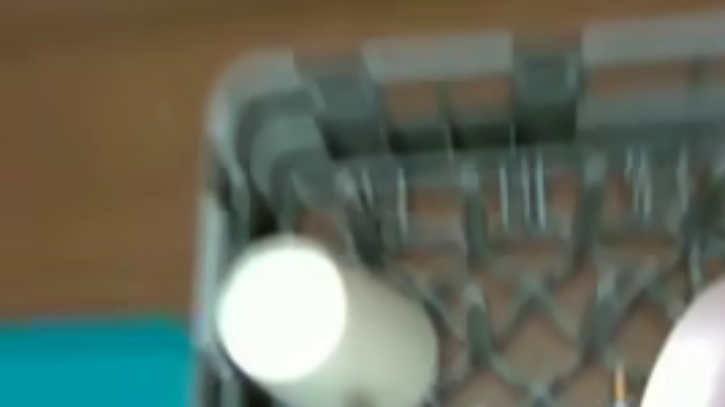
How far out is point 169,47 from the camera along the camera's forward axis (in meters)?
0.552

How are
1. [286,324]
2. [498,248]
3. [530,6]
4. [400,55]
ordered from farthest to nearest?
[530,6]
[498,248]
[400,55]
[286,324]

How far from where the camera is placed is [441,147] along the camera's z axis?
0.433 meters

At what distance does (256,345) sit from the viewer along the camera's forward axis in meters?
0.337

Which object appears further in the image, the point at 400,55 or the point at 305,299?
the point at 400,55

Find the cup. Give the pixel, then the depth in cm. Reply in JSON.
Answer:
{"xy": [313, 332], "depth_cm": 33.1}

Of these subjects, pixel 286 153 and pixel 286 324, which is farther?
pixel 286 153

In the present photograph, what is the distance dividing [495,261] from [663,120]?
0.336 ft

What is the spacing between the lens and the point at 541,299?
16.60 inches

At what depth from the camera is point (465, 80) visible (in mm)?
400

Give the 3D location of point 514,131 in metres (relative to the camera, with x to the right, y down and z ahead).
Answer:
(0.073, -0.033, 0.426)

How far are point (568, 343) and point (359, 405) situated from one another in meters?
0.121

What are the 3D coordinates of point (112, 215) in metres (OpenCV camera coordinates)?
(-0.142, 0.008, 0.506)

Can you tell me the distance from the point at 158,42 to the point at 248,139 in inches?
7.21

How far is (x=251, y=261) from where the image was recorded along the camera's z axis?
0.351 m

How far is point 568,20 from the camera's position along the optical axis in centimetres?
51.1

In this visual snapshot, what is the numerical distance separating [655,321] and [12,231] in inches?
14.14

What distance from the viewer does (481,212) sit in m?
0.437
